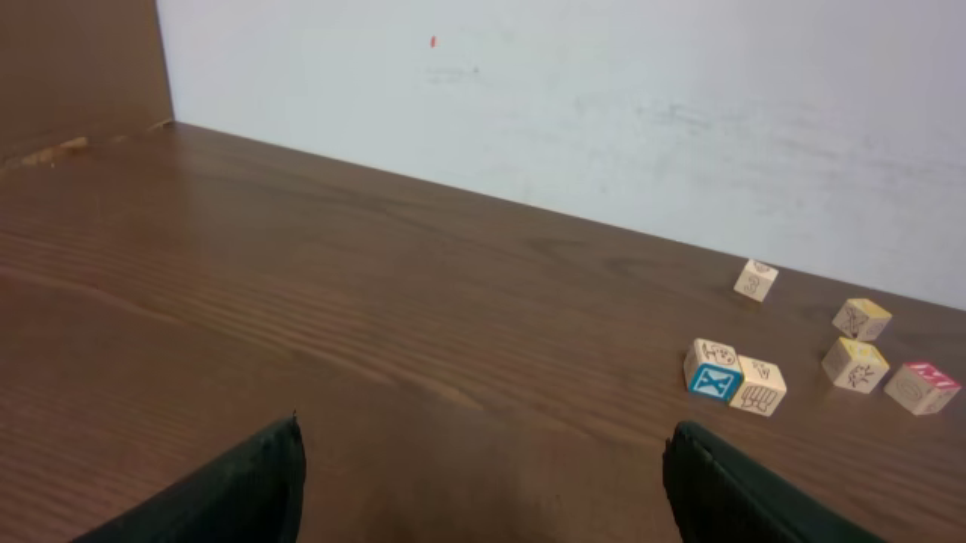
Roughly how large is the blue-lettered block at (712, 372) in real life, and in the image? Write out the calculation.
Real size ≈ 3.9 cm
Edge pixels: (706, 394), (720, 344)
Size in the image = √((720 − 706)² + (394 − 344)²) = 52 px
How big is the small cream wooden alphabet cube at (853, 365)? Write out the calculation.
Real size ≈ 4.2 cm
Edge pixels: (840, 384), (870, 345)
Size in the image = √((870 − 840)² + (384 − 345)²) = 49 px
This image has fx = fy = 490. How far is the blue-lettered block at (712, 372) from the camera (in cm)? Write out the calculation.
Depth = focal length × real size ÷ size in the image = 490 × 3.9 ÷ 52 = 36.8 cm
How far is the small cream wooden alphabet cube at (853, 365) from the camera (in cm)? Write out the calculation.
Depth = focal length × real size ÷ size in the image = 490 × 4.2 ÷ 49 = 42.0 cm
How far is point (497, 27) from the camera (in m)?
0.534
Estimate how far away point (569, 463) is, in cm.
29.8
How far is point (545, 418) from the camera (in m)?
0.326
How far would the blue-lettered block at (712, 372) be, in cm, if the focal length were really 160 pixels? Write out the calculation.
Depth = focal length × real size ÷ size in the image = 160 × 3.9 ÷ 52 = 12.0 cm
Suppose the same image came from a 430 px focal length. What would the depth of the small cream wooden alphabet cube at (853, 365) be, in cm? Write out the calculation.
Depth = focal length × real size ÷ size in the image = 430 × 4.2 ÷ 49 = 36.9 cm
